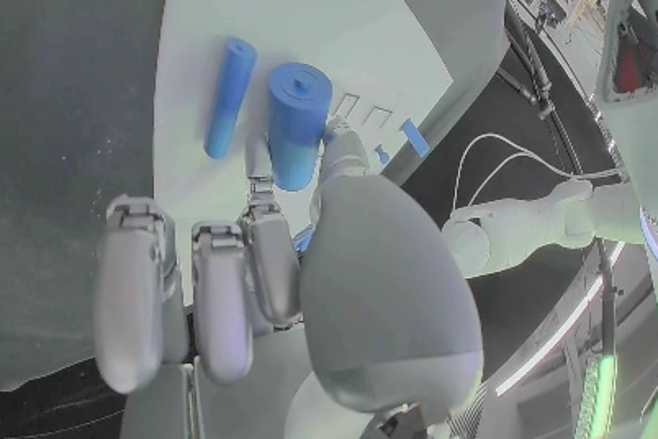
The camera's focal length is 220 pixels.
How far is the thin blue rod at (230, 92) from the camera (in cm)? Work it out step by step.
Actual size: about 5.0 cm
Edge pixels: (214, 158), (243, 41)
Apparent size = sqrt((243 - 214)^2 + (158 - 41)^2) = 121 px
Depth = focal length * actual size / apparent size = 220 * 5.0 / 121 = 9.1 cm
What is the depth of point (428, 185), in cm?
69.7
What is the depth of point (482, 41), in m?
0.264
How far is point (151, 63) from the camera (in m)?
0.073
